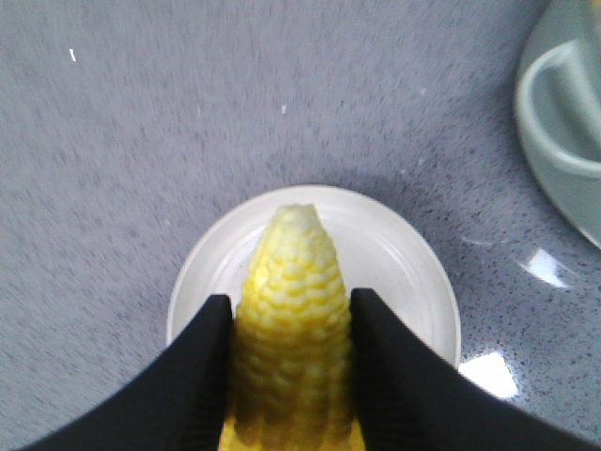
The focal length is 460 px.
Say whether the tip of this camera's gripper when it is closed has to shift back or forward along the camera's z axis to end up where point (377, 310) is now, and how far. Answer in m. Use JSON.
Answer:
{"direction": "back", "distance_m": 0.021}

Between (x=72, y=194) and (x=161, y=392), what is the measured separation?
1.228 feet

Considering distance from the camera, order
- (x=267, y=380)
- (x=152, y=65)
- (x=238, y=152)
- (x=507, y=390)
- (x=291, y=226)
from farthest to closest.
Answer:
(x=152, y=65)
(x=238, y=152)
(x=507, y=390)
(x=291, y=226)
(x=267, y=380)

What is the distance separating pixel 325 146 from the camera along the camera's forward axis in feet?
1.222

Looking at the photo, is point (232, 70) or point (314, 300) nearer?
point (314, 300)

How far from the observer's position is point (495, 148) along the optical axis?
13.90 inches

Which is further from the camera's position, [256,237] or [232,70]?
[232,70]

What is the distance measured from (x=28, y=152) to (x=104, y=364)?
0.203 meters

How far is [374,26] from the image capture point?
39.7cm

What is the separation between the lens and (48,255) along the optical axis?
0.397 meters

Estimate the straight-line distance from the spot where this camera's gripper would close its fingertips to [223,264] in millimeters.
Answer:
233

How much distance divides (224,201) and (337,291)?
0.281m

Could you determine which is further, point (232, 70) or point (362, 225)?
point (232, 70)

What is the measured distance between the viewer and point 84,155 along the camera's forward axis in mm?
413

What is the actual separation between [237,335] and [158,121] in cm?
34.6

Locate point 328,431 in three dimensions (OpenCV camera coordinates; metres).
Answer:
(0.008, 0.049, 0.102)

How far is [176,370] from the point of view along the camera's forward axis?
0.081 metres

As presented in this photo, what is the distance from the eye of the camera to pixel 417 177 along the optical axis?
35.6cm

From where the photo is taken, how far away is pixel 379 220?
0.329 meters

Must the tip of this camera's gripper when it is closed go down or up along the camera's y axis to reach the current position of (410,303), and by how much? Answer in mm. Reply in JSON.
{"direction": "down", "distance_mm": 39}

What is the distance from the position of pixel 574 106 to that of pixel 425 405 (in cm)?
22.3

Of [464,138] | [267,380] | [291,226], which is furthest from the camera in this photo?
[464,138]

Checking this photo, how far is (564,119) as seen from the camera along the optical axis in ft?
0.808

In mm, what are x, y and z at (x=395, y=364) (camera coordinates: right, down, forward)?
(18, 28, 81)

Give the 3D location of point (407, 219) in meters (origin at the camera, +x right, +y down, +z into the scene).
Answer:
(0.088, 0.010, 0.349)

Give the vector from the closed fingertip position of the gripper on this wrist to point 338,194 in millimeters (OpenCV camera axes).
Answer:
(34, -38, 212)
